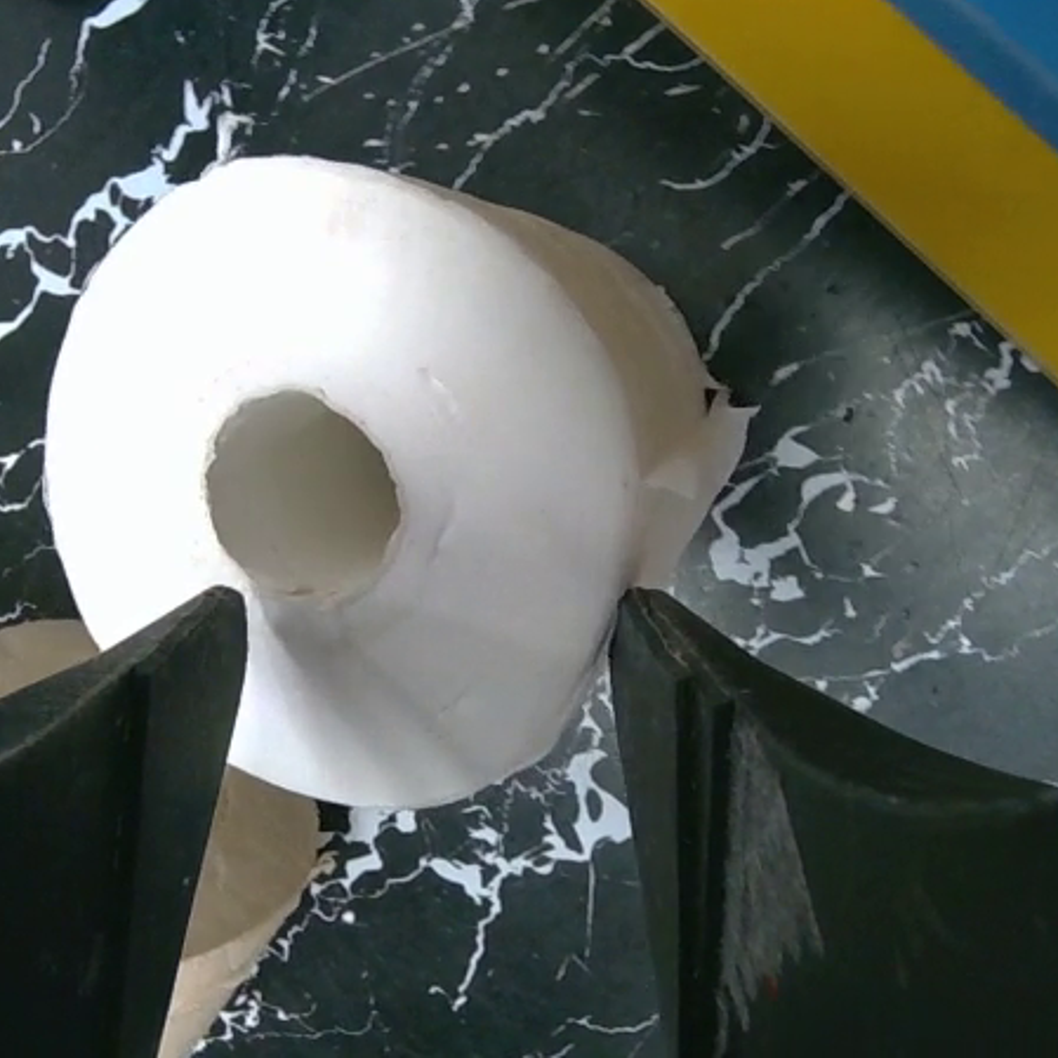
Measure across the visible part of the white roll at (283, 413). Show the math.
True size ≈ 10.4 cm
Endpoints: (92, 282), (607, 635)
Apparent size = sqrt((607 - 92)^2 + (635 - 282)^2) = 624 px
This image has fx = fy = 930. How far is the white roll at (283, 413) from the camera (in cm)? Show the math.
Depth = focal length * true size / apparent size = 930 * 10.4 / 624 = 15.5 cm
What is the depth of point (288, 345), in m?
0.145
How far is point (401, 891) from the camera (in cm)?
28.5
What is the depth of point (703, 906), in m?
0.094
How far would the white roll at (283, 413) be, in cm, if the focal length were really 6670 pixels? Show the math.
Depth = focal length * true size / apparent size = 6670 * 10.4 / 624 = 111.2 cm
